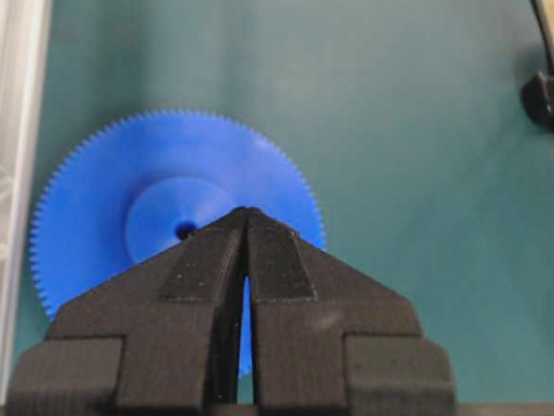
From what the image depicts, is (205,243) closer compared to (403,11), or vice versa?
(205,243)

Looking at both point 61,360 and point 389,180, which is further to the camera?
point 389,180

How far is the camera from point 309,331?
3.57 inches

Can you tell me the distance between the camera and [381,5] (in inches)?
15.93

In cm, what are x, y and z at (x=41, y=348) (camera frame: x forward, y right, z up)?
(8.8, -3.5, -2.1)

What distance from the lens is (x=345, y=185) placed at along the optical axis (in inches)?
13.95

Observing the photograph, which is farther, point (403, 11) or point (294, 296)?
point (403, 11)

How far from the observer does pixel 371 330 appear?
89 mm

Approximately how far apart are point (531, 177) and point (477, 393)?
146mm

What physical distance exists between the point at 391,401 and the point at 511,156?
0.35 meters

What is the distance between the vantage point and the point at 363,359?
8.5 cm

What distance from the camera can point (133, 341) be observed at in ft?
0.29

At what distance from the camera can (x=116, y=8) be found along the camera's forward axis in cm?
35.2

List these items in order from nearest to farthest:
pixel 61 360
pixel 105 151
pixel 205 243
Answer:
pixel 61 360, pixel 205 243, pixel 105 151

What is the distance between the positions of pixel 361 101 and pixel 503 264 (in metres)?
0.13

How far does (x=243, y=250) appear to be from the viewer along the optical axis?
13.7cm

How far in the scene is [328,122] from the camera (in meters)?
0.36

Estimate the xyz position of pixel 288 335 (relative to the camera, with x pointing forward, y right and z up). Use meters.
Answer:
(0.090, 0.002, -0.019)

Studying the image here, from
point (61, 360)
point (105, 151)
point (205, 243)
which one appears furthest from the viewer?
point (105, 151)

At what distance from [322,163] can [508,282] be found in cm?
13.2

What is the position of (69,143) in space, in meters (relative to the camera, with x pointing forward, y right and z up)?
(0.315, -0.111, 0.034)

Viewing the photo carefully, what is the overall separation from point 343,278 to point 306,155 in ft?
0.82

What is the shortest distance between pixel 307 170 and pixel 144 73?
109 millimetres
